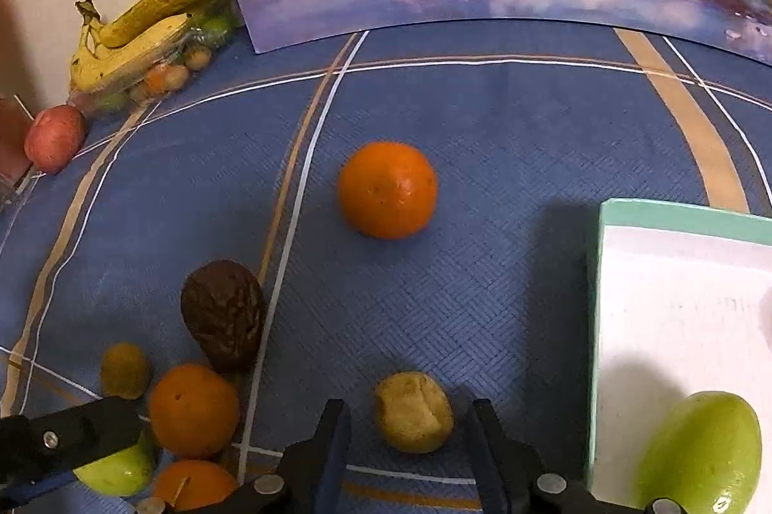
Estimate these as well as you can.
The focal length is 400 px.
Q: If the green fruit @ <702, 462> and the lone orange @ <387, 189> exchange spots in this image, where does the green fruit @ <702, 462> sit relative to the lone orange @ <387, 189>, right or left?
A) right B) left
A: B)
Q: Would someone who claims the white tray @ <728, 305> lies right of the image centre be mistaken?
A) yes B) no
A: B)
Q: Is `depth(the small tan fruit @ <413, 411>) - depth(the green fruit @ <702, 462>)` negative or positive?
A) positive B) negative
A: A)
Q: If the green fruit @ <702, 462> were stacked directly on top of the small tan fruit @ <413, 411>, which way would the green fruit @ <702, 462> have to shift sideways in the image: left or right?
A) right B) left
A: B)
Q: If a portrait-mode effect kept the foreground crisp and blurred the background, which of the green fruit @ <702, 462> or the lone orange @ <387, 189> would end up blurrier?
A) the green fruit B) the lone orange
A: B)
